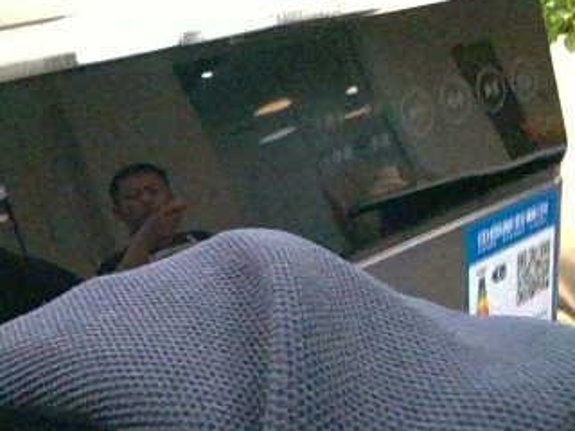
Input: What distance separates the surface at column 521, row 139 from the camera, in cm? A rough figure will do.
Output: Roughly 36cm.
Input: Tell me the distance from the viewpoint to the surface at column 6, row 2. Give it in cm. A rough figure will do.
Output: 64cm.
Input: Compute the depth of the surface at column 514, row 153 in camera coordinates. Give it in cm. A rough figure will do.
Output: The surface at column 514, row 153 sits about 36cm away.
